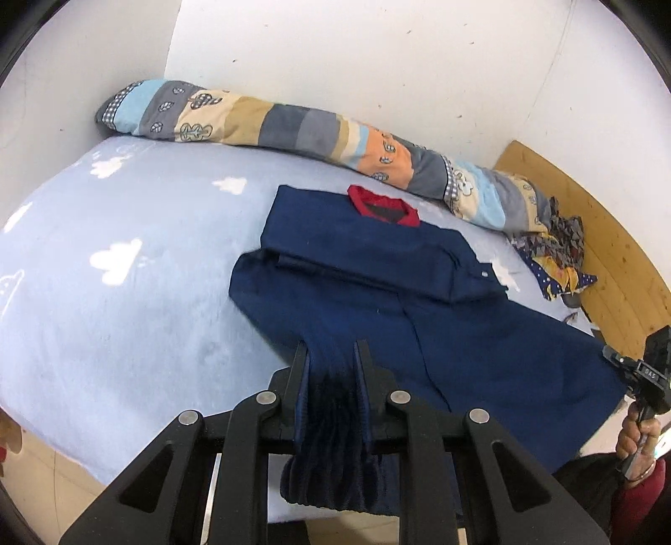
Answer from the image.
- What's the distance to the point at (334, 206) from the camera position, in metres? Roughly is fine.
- 0.54 metres
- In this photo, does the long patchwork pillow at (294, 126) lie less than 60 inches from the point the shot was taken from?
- Yes
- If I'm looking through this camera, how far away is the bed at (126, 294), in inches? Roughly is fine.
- 10 inches
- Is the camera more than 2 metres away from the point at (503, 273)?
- No
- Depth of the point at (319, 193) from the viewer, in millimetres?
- 571 millimetres
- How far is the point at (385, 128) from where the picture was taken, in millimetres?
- 1134 millimetres
